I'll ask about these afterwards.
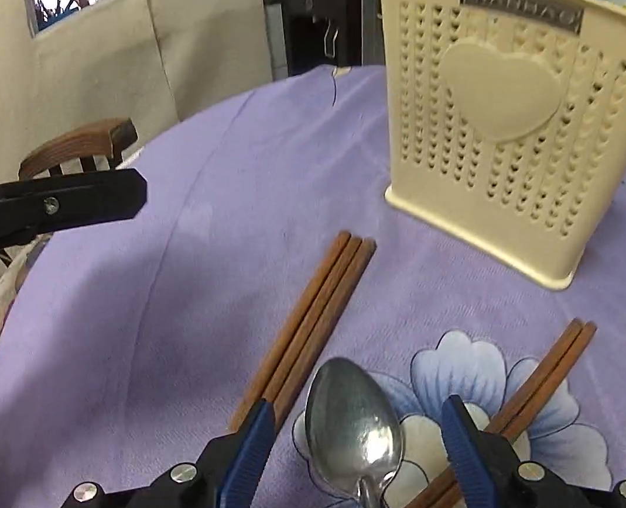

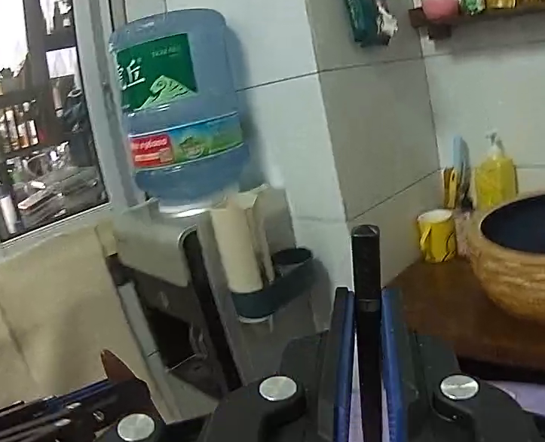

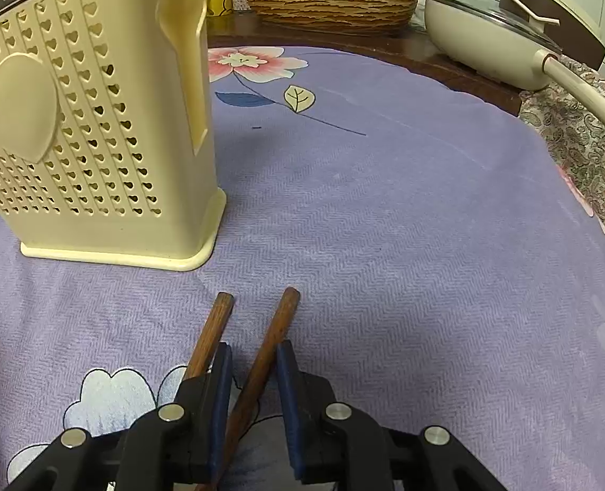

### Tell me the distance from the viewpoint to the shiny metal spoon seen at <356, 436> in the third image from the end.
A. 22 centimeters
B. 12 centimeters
B.

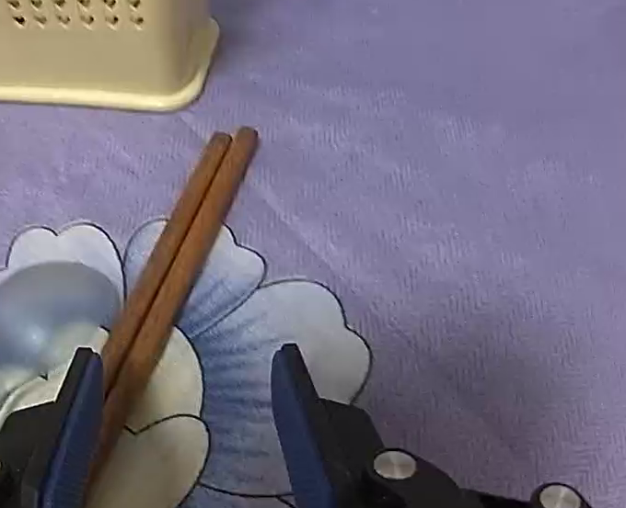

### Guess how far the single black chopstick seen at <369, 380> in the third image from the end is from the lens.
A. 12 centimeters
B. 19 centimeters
A.

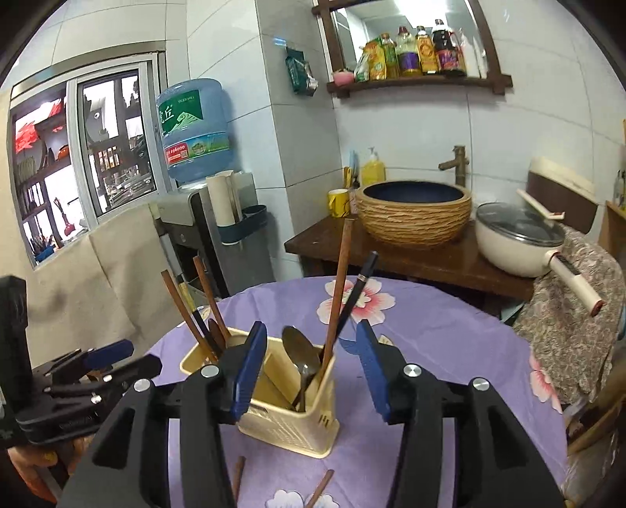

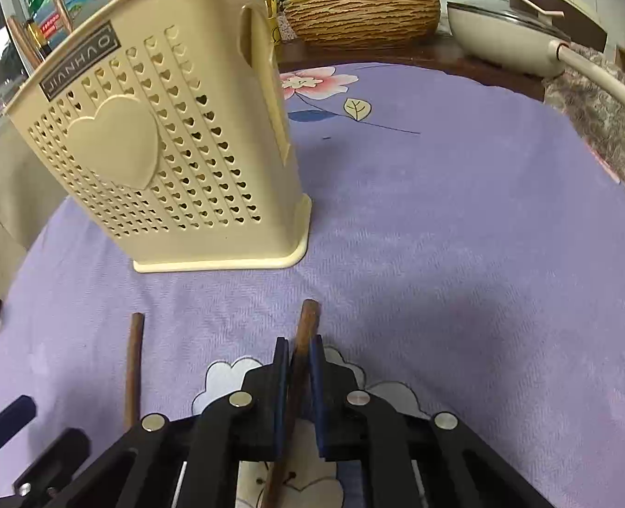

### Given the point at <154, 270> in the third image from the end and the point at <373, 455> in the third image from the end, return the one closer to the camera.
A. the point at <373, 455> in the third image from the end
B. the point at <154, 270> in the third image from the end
A.

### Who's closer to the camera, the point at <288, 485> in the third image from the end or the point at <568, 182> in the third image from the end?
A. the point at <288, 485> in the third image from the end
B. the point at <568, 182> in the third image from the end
A.

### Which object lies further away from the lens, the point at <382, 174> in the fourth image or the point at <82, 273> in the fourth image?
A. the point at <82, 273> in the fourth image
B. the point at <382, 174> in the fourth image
B.

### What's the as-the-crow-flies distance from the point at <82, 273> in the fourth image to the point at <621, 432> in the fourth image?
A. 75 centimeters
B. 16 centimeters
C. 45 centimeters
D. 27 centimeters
B.

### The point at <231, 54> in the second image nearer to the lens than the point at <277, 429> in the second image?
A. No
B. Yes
A.

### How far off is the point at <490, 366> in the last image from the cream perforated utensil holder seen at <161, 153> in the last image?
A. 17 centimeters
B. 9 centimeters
A.

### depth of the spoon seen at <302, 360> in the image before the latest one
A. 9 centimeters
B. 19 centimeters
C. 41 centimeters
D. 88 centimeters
B.

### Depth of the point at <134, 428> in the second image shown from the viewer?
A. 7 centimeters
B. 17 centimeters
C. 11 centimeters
A.

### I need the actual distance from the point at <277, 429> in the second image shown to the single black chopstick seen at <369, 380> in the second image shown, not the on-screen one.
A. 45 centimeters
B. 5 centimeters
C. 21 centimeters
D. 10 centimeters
B.

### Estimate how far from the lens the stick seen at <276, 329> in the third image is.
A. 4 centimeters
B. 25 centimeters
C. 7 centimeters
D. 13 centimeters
D.

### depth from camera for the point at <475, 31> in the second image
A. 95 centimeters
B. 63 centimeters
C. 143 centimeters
A.

